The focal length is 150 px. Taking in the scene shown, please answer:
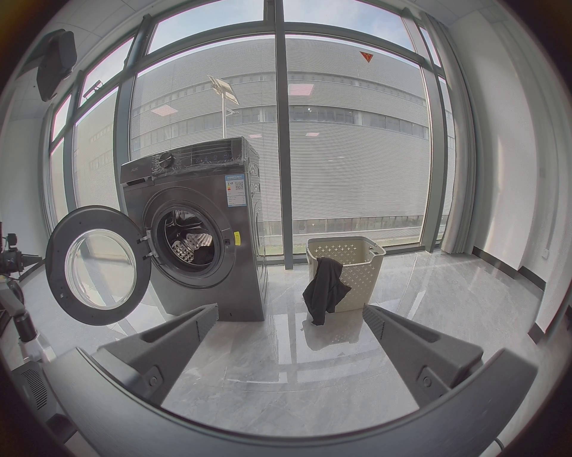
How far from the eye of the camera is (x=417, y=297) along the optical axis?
2.453 ft

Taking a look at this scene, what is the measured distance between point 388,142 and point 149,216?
1.649 m

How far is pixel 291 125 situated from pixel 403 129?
1003mm

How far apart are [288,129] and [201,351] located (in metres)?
1.313

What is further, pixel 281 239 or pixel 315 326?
pixel 281 239

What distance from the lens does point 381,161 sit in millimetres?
1078

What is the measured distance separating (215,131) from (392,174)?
1463mm

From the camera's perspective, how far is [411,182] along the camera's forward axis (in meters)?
1.148

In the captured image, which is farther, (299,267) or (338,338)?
(299,267)

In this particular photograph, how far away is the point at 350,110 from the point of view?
0.946m

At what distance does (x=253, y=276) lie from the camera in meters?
0.616

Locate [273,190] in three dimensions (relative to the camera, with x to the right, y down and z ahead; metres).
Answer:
(-0.100, -0.278, 1.121)

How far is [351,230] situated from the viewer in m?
1.275

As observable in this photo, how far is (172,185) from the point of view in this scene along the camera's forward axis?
48.2 centimetres

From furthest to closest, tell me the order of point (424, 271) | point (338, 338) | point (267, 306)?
point (424, 271), point (267, 306), point (338, 338)

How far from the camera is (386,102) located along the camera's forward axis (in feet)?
3.052

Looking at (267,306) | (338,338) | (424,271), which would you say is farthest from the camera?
(424,271)

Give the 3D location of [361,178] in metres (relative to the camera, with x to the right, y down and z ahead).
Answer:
(0.592, -0.391, 1.115)

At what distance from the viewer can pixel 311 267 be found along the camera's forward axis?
698mm

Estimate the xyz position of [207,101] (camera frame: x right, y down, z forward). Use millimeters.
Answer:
(-617, -992, 911)

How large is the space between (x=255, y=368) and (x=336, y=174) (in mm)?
1253

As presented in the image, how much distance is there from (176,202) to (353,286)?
0.860 metres

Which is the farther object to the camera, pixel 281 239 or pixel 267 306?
pixel 281 239
